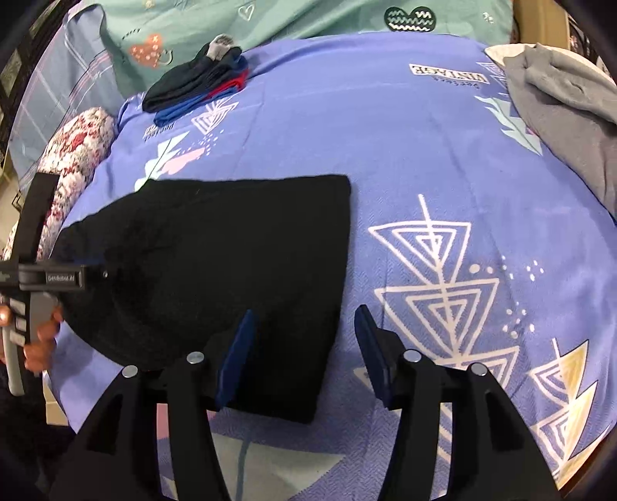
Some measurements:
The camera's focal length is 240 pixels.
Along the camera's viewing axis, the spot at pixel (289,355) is 126 millimeters out.
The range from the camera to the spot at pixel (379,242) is 170 millimeters.
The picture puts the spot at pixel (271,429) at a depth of 102 millimeters.
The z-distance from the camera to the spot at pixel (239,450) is 94 millimeters.
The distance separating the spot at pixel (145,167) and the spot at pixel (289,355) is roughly 447 millimeters.
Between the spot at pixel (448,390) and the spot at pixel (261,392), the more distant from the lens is the spot at pixel (261,392).
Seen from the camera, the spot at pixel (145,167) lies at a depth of 363 millimeters.
